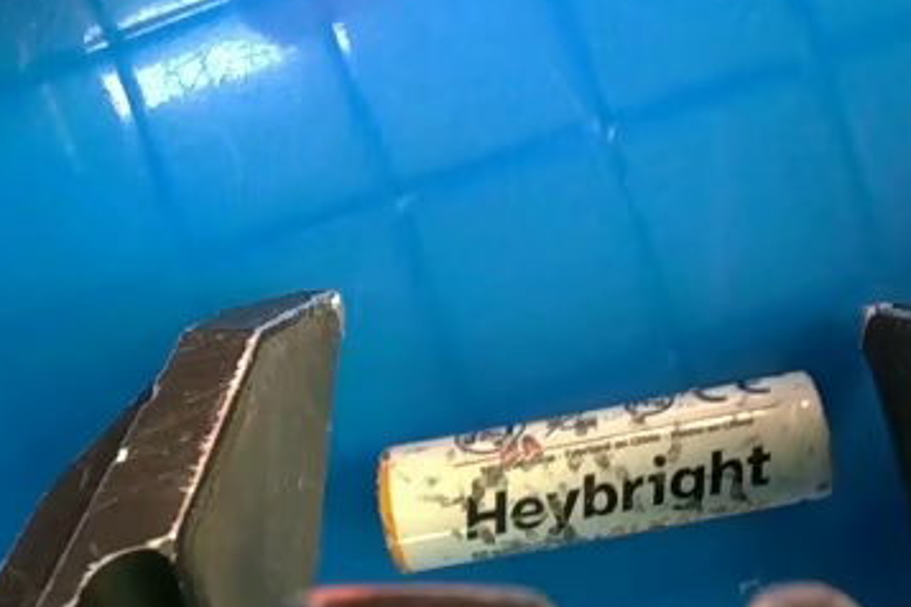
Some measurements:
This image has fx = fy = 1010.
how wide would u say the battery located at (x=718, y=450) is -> 1.2 centimeters or so.
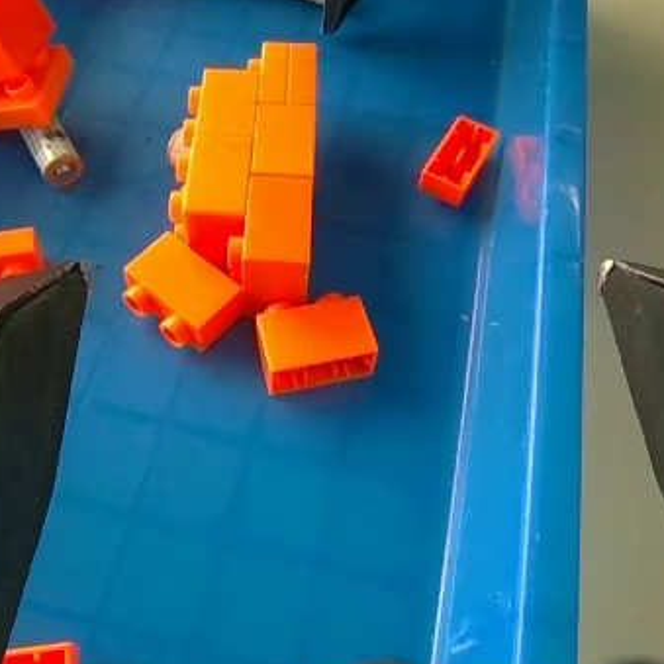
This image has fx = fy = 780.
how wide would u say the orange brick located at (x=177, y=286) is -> 2.0 centimeters or so.
